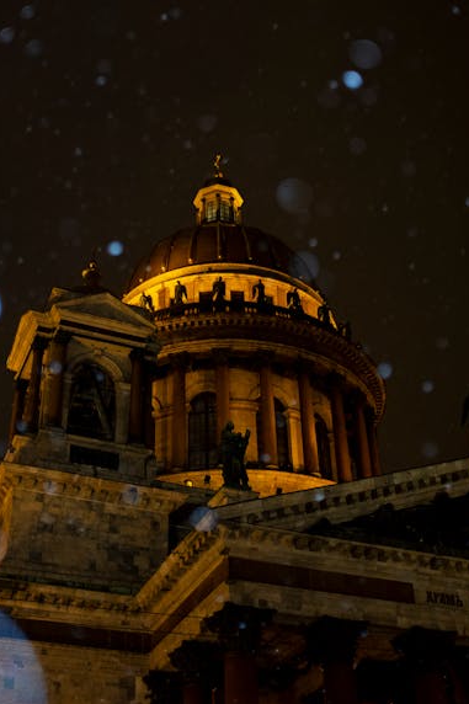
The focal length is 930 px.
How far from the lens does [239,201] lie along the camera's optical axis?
5468cm

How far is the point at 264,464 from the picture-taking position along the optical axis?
38.2m

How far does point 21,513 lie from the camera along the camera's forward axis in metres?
24.3

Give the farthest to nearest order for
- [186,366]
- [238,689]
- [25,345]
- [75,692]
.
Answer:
[186,366] → [25,345] → [75,692] → [238,689]

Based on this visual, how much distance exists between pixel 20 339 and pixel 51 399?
11.9ft

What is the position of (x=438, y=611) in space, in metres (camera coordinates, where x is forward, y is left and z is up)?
(21.47, -4.68, -5.94)

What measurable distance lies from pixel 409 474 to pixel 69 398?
33.6 feet

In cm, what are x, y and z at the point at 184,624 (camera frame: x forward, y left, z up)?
(2153, 117, -629)

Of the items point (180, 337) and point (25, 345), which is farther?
point (180, 337)

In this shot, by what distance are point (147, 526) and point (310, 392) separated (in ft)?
56.4

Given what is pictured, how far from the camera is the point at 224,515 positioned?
20.3m

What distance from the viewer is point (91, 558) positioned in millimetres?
24611

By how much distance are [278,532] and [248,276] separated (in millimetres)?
26381

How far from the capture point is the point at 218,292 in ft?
142

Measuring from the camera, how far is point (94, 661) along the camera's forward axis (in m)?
22.7

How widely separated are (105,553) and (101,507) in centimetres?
132

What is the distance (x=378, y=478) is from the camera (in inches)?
914

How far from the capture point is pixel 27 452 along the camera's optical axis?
84.7 feet

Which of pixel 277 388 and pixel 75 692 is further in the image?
pixel 277 388

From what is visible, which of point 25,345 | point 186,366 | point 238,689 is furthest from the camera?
point 186,366

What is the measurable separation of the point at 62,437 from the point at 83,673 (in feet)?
22.3

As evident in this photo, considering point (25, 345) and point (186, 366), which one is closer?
point (25, 345)

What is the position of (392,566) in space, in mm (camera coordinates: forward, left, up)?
(21395, -3602, -4912)
